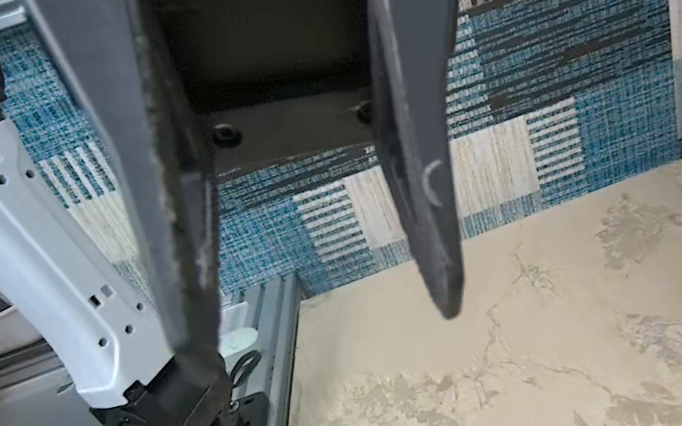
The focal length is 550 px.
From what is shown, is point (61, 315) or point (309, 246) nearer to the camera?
point (61, 315)

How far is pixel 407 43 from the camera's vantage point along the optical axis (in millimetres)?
115

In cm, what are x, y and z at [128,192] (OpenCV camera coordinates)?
(-3.5, -0.3, 10.7)

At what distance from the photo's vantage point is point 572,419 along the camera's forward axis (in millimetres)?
422

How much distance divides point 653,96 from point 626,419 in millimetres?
461

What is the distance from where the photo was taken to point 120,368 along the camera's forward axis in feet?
1.41

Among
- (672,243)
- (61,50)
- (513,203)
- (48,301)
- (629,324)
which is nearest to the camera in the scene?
(61,50)

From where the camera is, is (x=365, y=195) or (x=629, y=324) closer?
(x=629, y=324)

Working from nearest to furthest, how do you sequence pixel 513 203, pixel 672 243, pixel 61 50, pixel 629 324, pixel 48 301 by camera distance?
pixel 61 50 < pixel 48 301 < pixel 629 324 < pixel 672 243 < pixel 513 203

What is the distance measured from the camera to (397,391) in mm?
536

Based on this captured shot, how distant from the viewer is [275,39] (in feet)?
0.49

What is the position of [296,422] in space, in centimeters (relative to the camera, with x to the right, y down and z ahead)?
(-3.8, 19.4, 56.4)

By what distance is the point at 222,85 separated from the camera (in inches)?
6.21

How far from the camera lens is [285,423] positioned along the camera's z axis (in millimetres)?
570

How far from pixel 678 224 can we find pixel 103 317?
0.55 metres

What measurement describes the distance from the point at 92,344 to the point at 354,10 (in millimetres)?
356

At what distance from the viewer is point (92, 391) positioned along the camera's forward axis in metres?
0.43

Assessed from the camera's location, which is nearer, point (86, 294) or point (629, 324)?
point (86, 294)

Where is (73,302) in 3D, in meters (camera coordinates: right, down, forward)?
(-0.174, 0.058, 0.424)

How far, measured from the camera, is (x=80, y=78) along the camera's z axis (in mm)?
113

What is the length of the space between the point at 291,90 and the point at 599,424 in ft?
1.25

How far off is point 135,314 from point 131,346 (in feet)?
0.07

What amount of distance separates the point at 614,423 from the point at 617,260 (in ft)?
0.65
